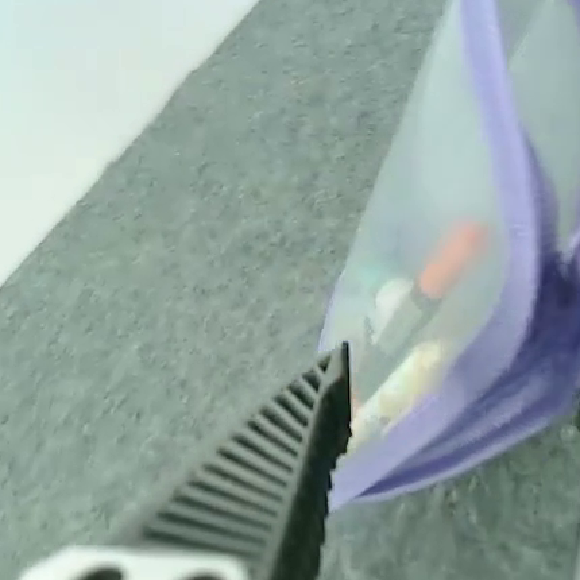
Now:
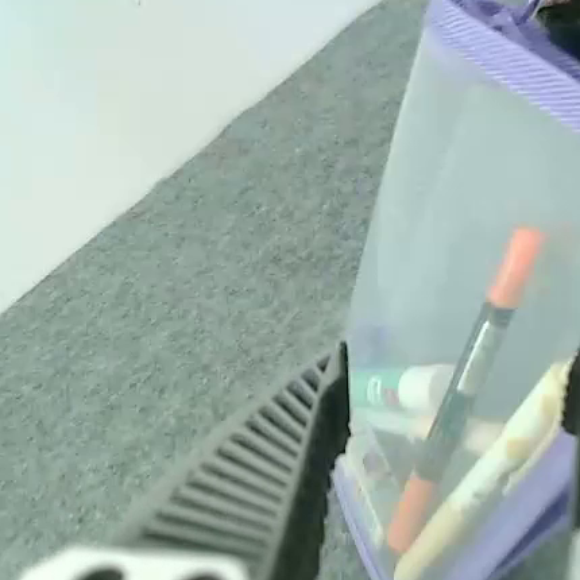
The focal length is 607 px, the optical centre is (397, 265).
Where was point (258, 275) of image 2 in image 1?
[229, 269]
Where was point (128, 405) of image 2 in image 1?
[104, 434]
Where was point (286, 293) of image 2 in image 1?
[262, 288]
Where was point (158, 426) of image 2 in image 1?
[139, 461]
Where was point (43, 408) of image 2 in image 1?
[14, 443]
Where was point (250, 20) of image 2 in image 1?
out of view
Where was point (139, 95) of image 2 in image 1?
[67, 70]
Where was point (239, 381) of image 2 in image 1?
[221, 397]
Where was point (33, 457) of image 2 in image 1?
[9, 503]
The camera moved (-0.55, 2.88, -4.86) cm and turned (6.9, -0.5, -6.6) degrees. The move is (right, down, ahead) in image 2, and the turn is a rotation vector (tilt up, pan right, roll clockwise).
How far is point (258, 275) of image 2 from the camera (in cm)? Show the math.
Same point in image 1: (229, 269)
Lens distortion: small
Corrected for the turn = (229, 269) rotated by (-6.9, 0.5, 6.6) degrees = (230, 323)
Disparity in y = 323 - 275 = 48 px
Pixels from centre = 323 - 265 = 58 px
Depth = (focal length × move down - pixels from centre × move ahead) / disparity = (607 × 2.88 - 58 × (-4.86)) / 48 = (1748.16 - (-281.88)) / 48 = 2030.04 / 48 = 42.3 cm
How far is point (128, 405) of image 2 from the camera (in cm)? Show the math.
Same point in image 1: (104, 434)
Lens distortion: small
Corrected for the turn = (104, 434) rotated by (-6.9, 0.5, 6.6) degrees = (77, 478)
Disparity in y = 478 - 405 = 73 px
Pixels from centre = 478 - 265 = 213 px
Depth = (focal length × move down - pixels from centre × move ahead) / disparity = (607 × 2.88 - 213 × (-4.86)) / 73 = (1748.16 - (-1035.18)) / 73 = 2783.34 / 73 = 38.1 cm
